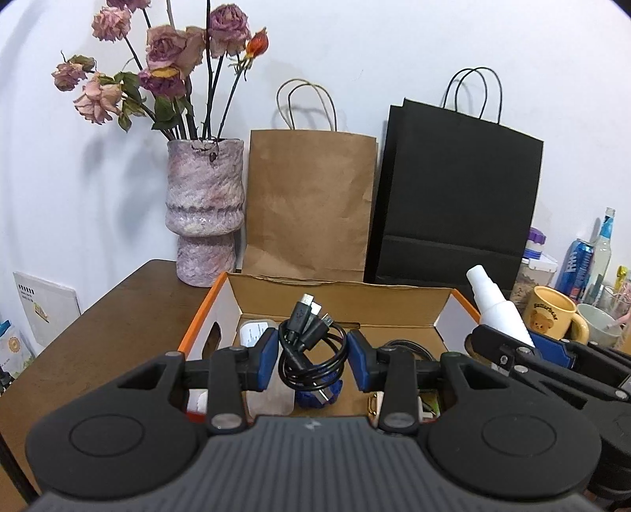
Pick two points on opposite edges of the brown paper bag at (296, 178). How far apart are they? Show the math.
True size: about 20.3 cm
Edges: (248, 175), (372, 184)
Size in pixels = sqrt((372 - 248)^2 + (184 - 175)^2) = 124 px
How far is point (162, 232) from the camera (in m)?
0.563
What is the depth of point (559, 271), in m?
0.531
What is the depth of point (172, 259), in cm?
58.2
